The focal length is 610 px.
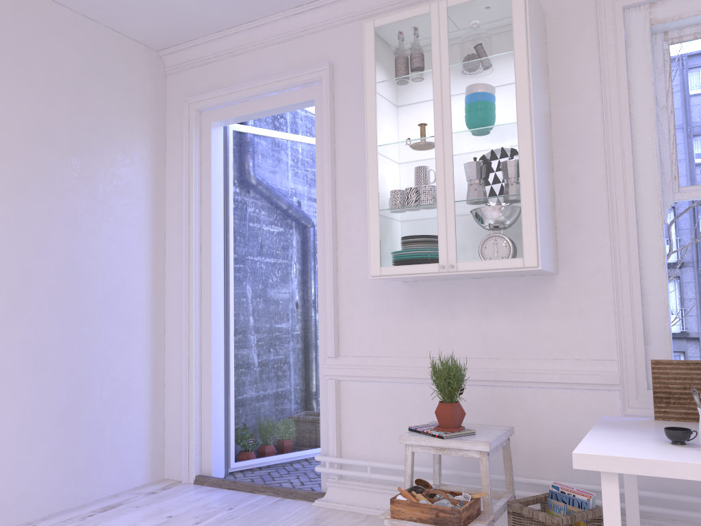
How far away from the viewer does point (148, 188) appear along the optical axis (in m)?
4.10

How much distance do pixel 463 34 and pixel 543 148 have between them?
0.64 meters

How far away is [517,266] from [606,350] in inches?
24.4

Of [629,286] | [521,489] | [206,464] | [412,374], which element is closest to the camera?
[629,286]

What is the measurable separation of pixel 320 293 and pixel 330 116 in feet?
3.42

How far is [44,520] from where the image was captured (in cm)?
325

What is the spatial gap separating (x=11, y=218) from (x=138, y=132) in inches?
43.2

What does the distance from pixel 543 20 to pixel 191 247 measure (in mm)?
2522

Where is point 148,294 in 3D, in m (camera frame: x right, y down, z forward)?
(-1.35, 0.21, 4.04)

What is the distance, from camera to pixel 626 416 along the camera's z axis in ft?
8.96

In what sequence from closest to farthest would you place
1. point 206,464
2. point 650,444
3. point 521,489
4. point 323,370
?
point 650,444 → point 521,489 → point 323,370 → point 206,464

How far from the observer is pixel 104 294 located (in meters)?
3.74

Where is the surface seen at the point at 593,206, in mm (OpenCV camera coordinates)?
(1143, -266, 2860)

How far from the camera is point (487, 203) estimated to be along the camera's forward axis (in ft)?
8.86

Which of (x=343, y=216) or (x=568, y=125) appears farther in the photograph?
(x=343, y=216)

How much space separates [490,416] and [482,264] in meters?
0.84

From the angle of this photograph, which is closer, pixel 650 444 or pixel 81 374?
pixel 650 444

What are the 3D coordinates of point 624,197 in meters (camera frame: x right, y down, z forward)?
(1.26, -0.30, 2.79)

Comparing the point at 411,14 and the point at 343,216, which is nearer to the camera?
the point at 411,14

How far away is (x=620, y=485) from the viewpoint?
8.94 ft

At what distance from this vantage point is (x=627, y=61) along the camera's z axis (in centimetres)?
286

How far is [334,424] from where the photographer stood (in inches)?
135

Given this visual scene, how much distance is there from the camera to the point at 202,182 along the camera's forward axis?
13.6ft
